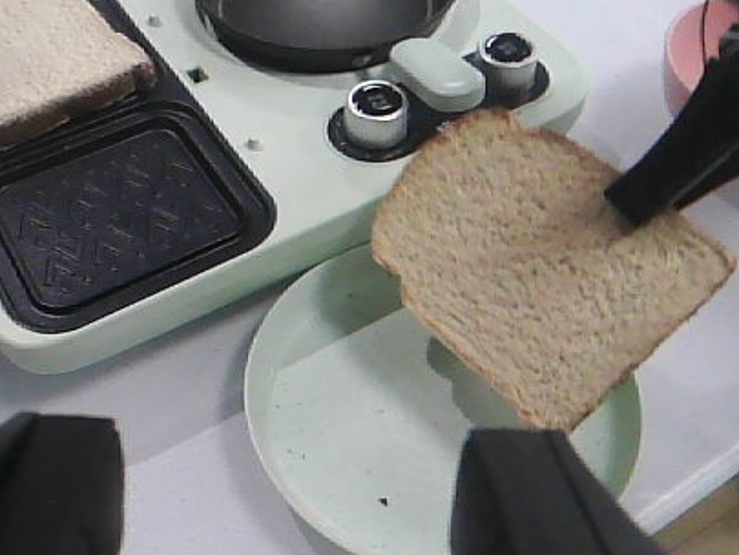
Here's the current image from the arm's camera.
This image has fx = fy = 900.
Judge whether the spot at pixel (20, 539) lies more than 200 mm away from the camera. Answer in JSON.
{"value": false}
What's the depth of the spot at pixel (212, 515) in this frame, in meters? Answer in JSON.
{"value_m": 0.403}
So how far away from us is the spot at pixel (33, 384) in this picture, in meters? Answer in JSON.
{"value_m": 0.440}
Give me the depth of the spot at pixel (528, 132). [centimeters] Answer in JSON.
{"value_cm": 40.7}
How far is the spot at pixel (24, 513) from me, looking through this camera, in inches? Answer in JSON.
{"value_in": 3.7}
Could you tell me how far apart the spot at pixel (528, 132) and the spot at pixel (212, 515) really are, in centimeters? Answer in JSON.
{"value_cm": 22.3}
